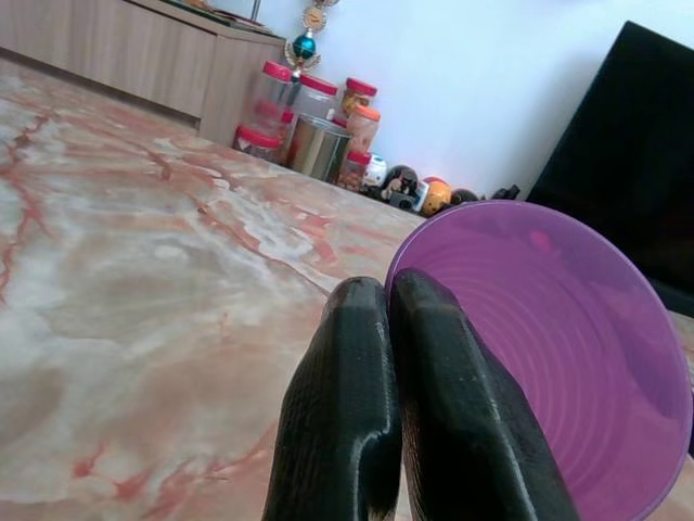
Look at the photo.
the point at (342, 240) compared to the purple cup located at (564, 357), nearer: purple cup located at (564, 357)
the purple cup located at (564, 357) to the point at (221, 288) straight line (cm): 28.0
the point at (219, 477) depth (from camera) (cm): 21.2
